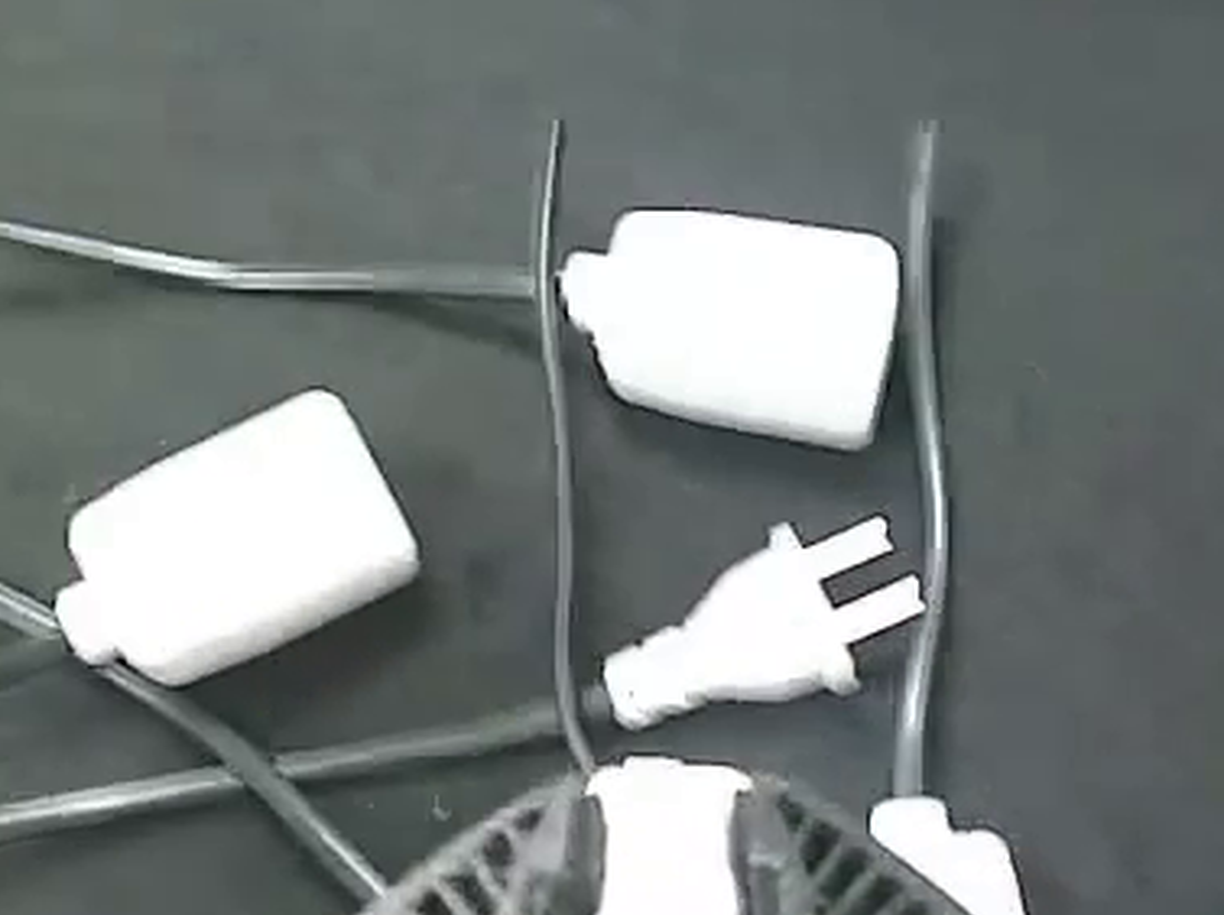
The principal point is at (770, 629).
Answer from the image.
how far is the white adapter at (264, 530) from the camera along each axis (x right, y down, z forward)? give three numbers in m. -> [-0.082, -0.016, 0.240]
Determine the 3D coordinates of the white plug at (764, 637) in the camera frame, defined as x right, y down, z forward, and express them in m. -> [-0.001, 0.001, 0.238]
